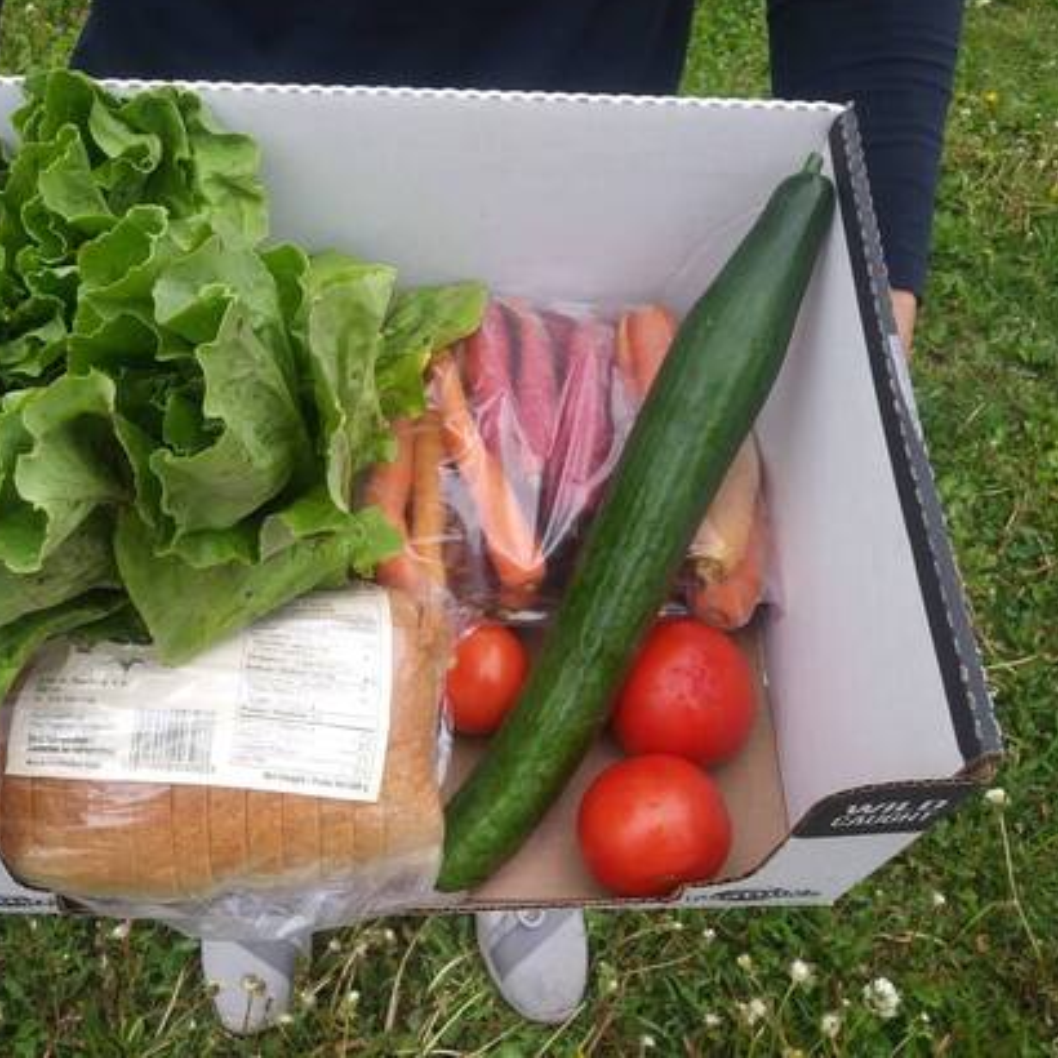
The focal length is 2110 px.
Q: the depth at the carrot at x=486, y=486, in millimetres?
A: 989 mm
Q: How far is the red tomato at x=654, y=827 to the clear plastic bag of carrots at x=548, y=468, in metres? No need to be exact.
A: 0.18 m
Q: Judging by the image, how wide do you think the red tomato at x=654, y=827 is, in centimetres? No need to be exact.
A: 7 cm
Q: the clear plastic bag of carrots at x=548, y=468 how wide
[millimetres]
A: 179 mm
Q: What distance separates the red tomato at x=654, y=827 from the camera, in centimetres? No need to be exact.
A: 92 cm
